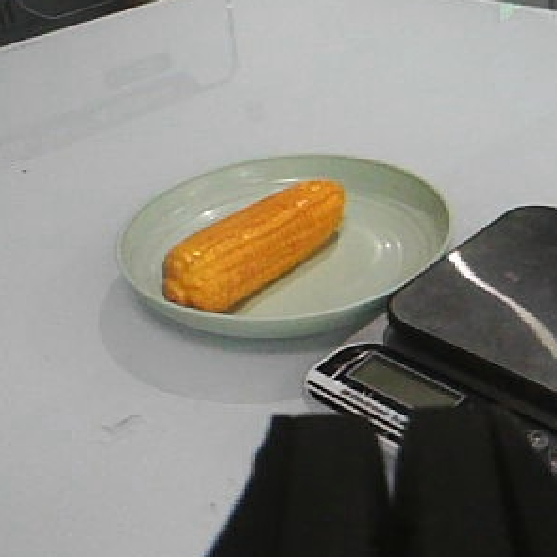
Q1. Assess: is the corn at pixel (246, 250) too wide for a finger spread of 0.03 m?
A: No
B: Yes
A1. B

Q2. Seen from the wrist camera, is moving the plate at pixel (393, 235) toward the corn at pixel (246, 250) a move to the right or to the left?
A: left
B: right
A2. A

